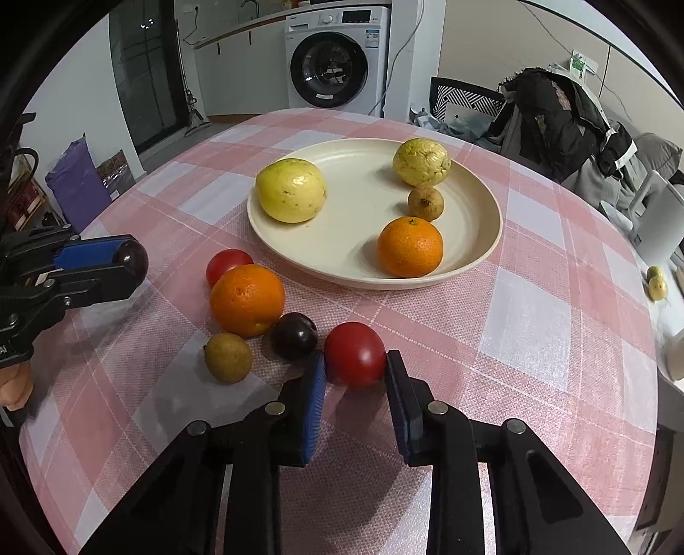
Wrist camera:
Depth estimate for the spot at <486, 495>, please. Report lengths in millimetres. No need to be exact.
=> 81
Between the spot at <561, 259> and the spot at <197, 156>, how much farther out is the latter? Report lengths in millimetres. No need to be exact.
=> 90
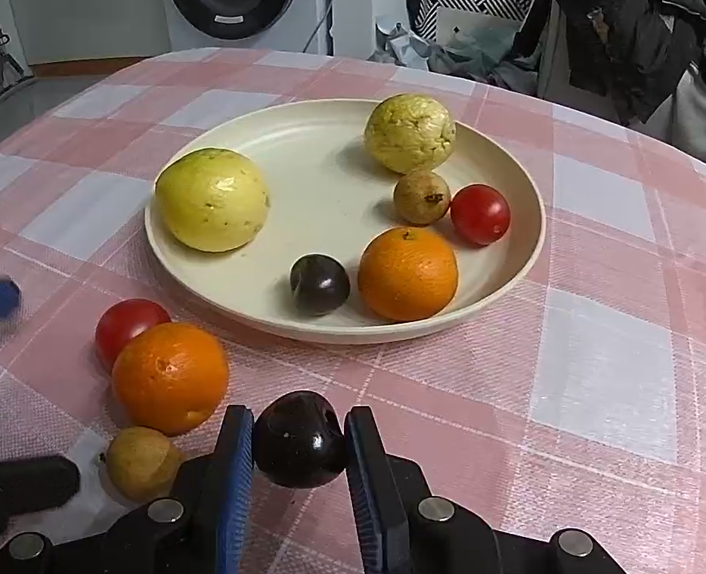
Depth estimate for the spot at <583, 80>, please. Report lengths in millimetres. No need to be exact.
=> 813
